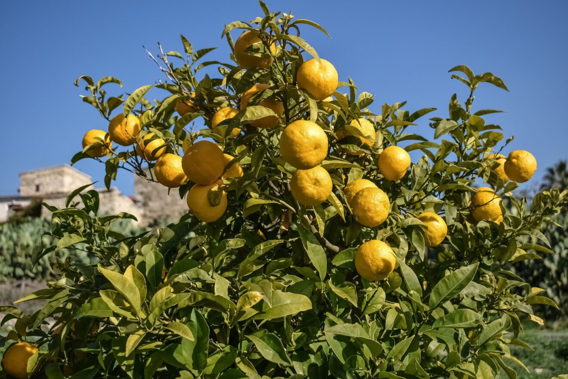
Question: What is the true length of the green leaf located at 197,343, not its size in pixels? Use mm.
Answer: 93

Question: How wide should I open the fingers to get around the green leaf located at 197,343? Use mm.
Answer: 43

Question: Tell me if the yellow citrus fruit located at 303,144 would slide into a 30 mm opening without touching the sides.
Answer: No.

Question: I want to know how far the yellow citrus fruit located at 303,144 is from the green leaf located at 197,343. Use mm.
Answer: 353

